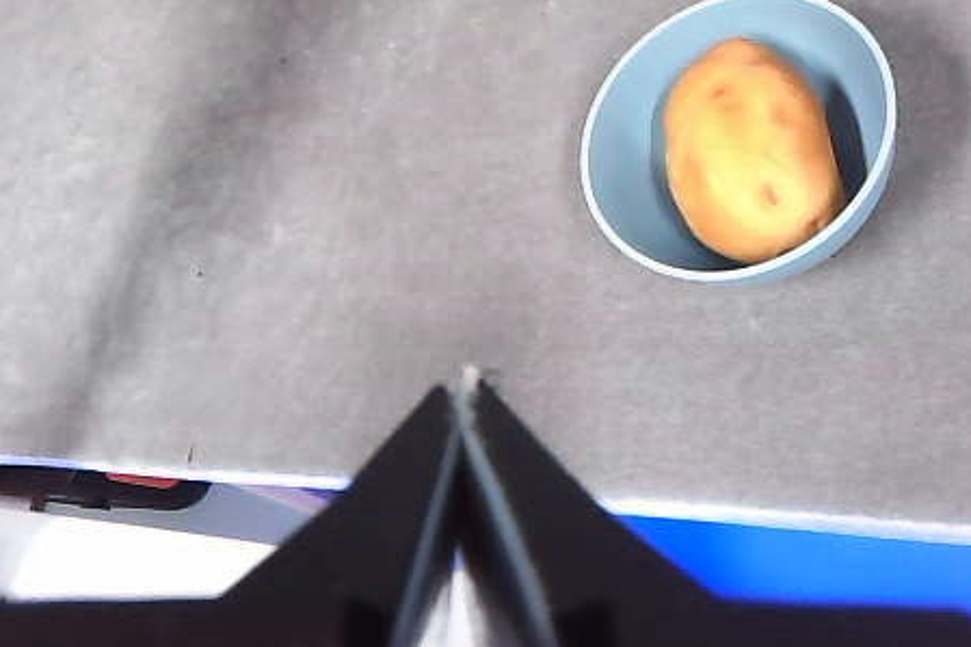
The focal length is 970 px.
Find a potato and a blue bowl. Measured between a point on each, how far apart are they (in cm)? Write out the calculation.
Potato: pixel (747, 141), depth ~ 36.1 cm
Blue bowl: pixel (809, 29), depth ~ 38.3 cm
Offset across the image ~ 5.5 cm
Depth offset = 38.3 - 36.1 = 2.2 cm
Straight-line distance = sqrt(offset across the image**2 + depth offset**2) = sqrt(5.5**2 + 2.2**2) = 5.9 cm
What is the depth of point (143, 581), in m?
0.546
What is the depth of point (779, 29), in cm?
39.3
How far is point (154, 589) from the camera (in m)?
0.538
